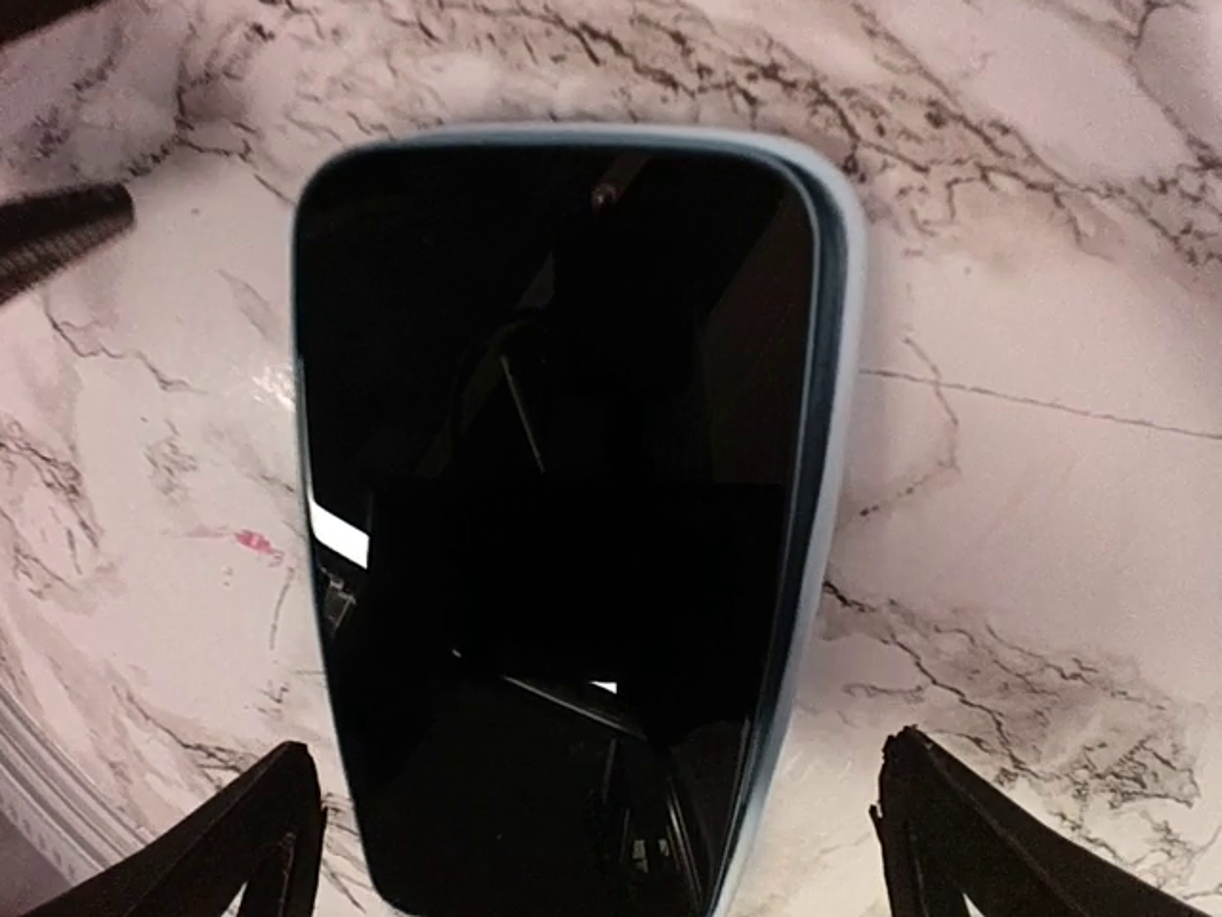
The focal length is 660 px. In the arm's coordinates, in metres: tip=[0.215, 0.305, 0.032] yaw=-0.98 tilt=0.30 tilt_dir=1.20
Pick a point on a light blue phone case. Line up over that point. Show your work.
Light blue phone case: at (564, 497)
Going straight down, the gripper lands at: (610, 756)
Gap right in the picture ≈ -0.005 m
Gap up in the picture ≈ 0.046 m
Picture right, in the arm's axes = (cos(yaw), sin(yaw)) = (cos(-0.98), sin(-0.98)) = (0.557, -0.830)
Picture up, in the arm's axes = (-sin(yaw), cos(yaw)) = (0.830, 0.557)
Move = gap right · picture right + gap up · picture up = -0.005 · (0.557, -0.830) + 0.046 · (0.830, 0.557) = (0.035, 0.030) m
Target = tip + move = (0.215, 0.305) + (0.035, 0.030) = (0.250, 0.335) m
Distance to move = √(0.035² + 0.030²) = 0.046 m
Lined up before the move (within 0.02 m)? 0.046 ≥ 0.02, so no
